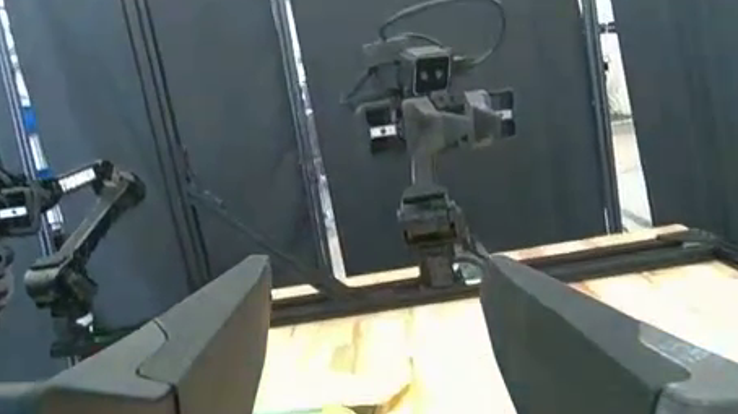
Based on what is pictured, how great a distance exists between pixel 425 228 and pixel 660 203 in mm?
1156

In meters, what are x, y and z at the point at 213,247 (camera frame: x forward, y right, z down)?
(0.811, -0.244, 0.063)

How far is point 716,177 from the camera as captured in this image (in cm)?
158.1

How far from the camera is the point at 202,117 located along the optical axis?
5.107ft

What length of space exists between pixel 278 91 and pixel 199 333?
1534mm

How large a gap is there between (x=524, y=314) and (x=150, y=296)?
5.631 feet

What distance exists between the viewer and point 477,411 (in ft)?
1.649

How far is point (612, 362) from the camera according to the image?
0.069m

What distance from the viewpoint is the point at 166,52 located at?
152.4cm

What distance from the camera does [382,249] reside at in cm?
160.0

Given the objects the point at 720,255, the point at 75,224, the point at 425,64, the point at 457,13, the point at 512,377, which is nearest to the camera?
the point at 512,377

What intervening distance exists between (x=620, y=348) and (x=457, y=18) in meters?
1.541

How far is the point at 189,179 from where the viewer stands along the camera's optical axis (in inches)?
30.56

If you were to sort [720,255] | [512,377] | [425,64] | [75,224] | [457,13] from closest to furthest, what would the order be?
1. [512,377]
2. [425,64]
3. [720,255]
4. [75,224]
5. [457,13]

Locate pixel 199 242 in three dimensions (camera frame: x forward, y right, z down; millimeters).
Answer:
(786, -259, 54)

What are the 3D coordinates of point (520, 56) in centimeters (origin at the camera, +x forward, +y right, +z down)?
(150.3, 42.6, -42.8)

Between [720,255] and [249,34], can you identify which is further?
[249,34]

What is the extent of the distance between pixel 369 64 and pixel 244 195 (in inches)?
41.32

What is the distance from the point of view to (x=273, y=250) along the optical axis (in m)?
0.805

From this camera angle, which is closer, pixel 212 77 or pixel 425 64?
pixel 425 64

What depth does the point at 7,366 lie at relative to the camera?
1.827 meters

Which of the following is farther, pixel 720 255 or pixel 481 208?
pixel 481 208

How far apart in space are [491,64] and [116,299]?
1.365 metres
